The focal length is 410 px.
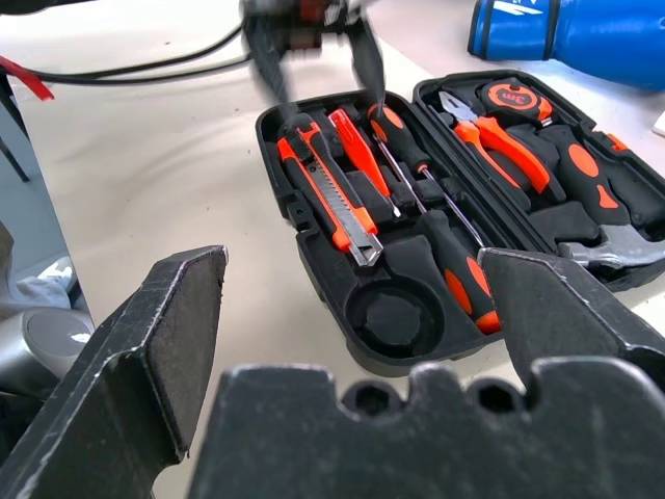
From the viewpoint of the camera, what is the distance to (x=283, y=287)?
0.262 meters

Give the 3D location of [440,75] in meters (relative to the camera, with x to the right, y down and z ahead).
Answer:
(0.115, -0.179, 0.421)

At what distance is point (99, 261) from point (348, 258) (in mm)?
167

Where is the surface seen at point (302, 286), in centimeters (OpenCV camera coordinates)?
(-1.7, 2.5, 26.4)

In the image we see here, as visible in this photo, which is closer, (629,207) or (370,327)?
(370,327)

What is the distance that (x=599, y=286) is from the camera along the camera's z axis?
6.8 cm

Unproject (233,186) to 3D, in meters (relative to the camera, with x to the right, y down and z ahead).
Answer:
(-0.075, -0.048, 0.316)

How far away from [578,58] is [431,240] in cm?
27.4

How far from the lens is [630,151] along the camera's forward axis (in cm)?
31.5

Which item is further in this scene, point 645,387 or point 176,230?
point 176,230

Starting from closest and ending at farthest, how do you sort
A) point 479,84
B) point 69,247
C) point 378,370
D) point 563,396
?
point 563,396 < point 378,370 < point 69,247 < point 479,84

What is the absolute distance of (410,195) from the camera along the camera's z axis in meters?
0.295

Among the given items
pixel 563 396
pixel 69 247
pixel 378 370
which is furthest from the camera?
pixel 69 247

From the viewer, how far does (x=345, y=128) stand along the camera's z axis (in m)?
0.332

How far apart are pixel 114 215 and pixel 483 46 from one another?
0.390 meters

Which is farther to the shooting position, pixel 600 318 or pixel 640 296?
pixel 640 296

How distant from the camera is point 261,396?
0.049 m

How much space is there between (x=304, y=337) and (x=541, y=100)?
0.313 m

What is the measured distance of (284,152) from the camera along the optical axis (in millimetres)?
313

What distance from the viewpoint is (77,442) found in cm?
5.2

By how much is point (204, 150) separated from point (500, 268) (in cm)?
30.0

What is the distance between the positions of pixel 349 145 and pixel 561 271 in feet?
0.886

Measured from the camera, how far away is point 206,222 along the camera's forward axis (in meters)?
0.293
